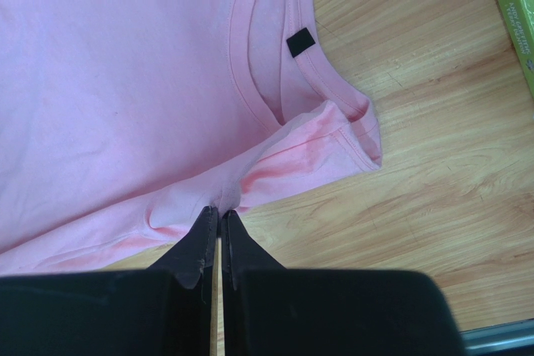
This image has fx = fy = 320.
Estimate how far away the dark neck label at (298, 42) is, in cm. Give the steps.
True size ~ 2.1 cm
Edges: (289, 49), (310, 34)
Apparent size = sqrt((310 - 289)**2 + (49 - 34)**2) = 26 px
Depth = focal length * true size / apparent size = 320 * 2.1 / 26 = 25.8 cm
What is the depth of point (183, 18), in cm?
28.6
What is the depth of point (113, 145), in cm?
34.0
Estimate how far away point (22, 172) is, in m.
0.374
